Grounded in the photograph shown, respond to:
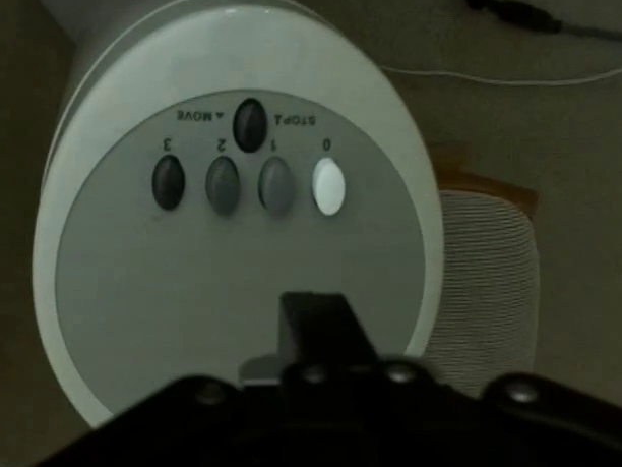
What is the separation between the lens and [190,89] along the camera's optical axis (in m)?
0.24

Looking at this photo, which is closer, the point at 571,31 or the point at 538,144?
the point at 571,31

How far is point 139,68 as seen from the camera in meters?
0.24

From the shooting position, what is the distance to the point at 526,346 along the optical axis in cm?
73.5

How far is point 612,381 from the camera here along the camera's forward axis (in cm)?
136.9

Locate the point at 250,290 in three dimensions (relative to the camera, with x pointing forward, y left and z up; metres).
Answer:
(0.265, 0.022, -0.020)

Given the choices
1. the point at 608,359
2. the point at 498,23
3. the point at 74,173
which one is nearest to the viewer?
the point at 74,173

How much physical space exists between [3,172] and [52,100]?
0.12m

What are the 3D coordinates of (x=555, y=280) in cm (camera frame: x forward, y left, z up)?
(124.7, -37.3, -7.4)

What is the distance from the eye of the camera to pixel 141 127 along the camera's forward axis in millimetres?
239

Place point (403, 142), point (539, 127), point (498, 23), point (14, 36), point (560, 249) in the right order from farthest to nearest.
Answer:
point (560, 249), point (539, 127), point (498, 23), point (14, 36), point (403, 142)

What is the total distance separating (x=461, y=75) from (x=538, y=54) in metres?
0.10

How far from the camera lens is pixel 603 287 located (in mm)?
1272

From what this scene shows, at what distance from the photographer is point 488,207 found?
0.70 metres

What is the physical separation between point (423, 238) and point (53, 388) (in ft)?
3.34

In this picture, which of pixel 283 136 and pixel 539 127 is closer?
pixel 283 136

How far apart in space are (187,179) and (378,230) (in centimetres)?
6.9

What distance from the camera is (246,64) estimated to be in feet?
0.79

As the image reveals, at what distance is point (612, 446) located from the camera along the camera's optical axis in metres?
0.12

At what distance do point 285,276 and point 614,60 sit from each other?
957 millimetres

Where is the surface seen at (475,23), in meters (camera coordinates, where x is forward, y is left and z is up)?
(1.019, -0.206, 0.270)

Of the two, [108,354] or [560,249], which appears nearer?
[108,354]

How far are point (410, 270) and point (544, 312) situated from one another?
1.06 metres
